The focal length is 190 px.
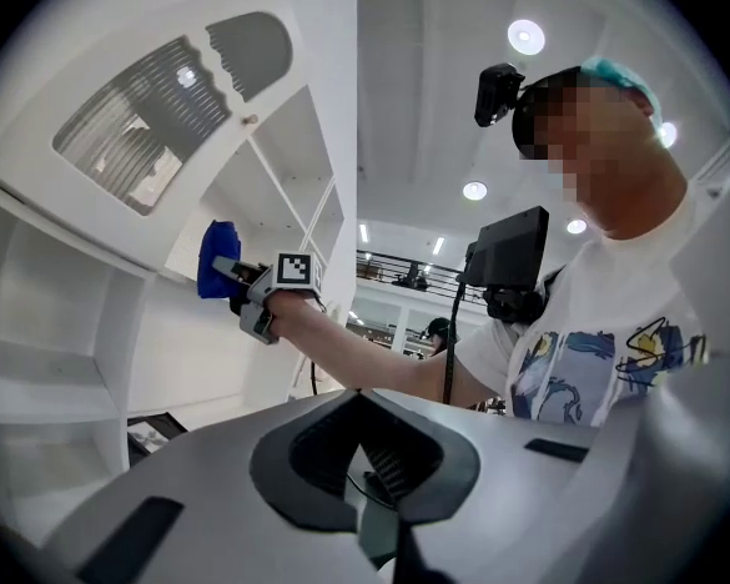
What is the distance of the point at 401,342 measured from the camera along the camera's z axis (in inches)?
190.76

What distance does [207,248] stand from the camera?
278 mm

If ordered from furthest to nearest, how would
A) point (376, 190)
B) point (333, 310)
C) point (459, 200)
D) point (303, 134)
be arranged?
1. point (376, 190)
2. point (459, 200)
3. point (333, 310)
4. point (303, 134)

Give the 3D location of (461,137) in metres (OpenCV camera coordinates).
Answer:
(2.313, -3.720, 3.524)

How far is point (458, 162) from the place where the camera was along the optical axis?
402.0cm

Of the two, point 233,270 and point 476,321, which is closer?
point 233,270

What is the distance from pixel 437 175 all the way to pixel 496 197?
169.0cm

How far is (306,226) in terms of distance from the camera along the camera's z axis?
67.4 centimetres

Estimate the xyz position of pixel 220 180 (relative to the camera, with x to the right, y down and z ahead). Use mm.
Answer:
(-439, -345, 441)

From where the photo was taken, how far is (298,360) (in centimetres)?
83.1

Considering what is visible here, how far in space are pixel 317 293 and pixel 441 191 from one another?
5690mm

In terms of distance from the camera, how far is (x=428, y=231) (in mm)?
5503

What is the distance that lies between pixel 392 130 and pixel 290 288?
5.53 meters

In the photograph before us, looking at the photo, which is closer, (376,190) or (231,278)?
(231,278)

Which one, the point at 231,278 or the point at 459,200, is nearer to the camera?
the point at 231,278

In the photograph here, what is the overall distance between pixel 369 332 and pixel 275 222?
516.9 centimetres

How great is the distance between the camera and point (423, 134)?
12.314ft

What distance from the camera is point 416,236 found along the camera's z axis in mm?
5682

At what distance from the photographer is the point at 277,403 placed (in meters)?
0.77

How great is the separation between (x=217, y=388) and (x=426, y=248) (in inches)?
236.52

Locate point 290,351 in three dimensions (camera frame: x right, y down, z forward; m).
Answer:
(-0.359, 0.284, 0.840)

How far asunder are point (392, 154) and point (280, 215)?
5379 millimetres

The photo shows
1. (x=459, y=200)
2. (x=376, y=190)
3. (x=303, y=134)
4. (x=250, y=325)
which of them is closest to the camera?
(x=250, y=325)
